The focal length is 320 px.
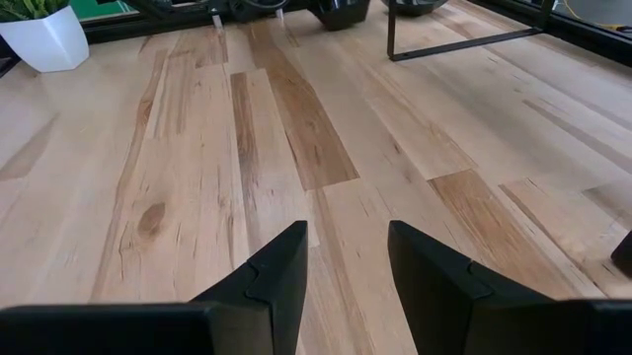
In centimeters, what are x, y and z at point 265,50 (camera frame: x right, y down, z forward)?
(-8.3, -18.1, 44.6)

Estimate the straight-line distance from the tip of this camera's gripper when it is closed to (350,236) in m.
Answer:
0.099

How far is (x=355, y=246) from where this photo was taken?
0.659 feet

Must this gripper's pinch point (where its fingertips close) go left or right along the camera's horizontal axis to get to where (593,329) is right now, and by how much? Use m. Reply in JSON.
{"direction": "right", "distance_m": 0.021}

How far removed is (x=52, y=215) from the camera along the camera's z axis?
24.0 centimetres

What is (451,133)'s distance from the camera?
276mm

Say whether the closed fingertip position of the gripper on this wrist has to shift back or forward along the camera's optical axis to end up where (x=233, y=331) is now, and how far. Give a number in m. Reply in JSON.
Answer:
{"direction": "back", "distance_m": 0.068}

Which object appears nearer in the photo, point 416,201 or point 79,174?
point 416,201

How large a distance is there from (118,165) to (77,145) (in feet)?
0.218

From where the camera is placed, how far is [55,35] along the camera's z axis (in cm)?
41.4

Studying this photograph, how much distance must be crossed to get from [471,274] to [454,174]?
0.186 meters

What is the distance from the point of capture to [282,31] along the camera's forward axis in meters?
0.498

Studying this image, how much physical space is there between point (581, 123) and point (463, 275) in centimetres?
28.7

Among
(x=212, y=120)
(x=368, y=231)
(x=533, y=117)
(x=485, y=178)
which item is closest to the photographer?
(x=368, y=231)

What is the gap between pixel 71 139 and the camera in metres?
0.317

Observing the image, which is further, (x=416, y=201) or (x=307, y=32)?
(x=307, y=32)

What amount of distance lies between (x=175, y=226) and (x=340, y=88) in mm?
219

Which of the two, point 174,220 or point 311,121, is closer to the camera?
point 174,220

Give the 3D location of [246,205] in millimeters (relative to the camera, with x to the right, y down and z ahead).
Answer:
(-57, 17, 233)

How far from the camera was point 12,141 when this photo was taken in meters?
0.322

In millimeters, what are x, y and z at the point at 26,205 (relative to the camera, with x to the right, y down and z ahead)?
(-234, 19, 251)

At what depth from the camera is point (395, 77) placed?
1.175 feet

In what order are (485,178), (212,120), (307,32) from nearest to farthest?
(485,178) < (212,120) < (307,32)

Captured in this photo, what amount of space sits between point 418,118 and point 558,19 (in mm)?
277

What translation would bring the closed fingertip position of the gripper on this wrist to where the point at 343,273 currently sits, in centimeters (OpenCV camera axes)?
(0.0, 3.5, 7.8)

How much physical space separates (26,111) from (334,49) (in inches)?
14.68

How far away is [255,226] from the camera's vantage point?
21.9 cm
